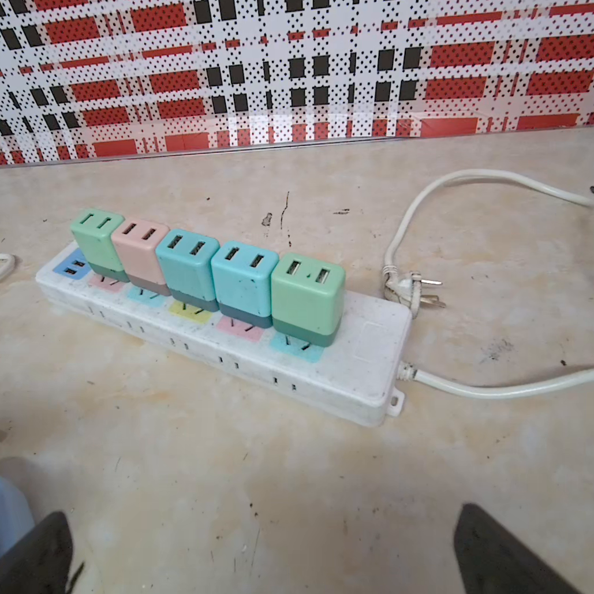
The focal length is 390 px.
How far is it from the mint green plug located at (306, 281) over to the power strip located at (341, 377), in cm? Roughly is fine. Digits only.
6
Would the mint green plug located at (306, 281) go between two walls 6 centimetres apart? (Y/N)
Y
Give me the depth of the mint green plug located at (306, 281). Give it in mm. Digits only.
222
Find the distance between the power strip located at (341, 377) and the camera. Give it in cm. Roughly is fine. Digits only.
23
